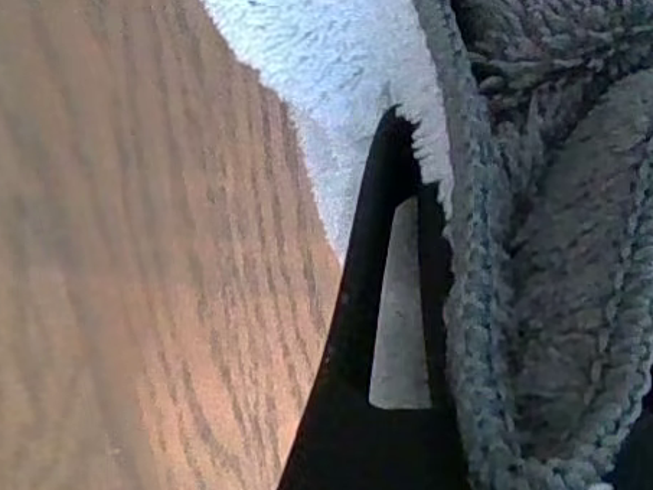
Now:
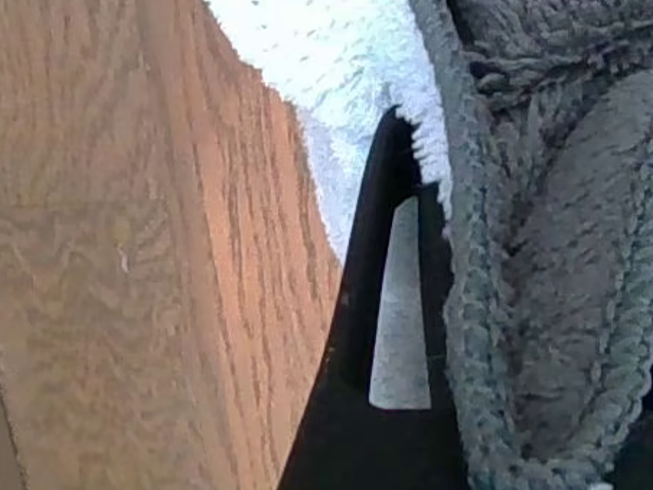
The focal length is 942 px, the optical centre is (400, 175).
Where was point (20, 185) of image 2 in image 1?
out of view
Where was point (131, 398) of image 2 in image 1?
out of view
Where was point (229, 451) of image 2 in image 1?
out of view
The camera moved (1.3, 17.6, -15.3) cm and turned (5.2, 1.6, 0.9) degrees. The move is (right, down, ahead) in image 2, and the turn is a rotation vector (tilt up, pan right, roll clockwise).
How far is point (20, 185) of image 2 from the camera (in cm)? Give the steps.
Same point in image 1: out of view, so can't triangulate
Depth by eye ≈ 50.3 cm
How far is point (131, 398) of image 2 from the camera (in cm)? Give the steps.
Same point in image 1: out of view, so can't triangulate
Depth by eye ≈ 56.4 cm
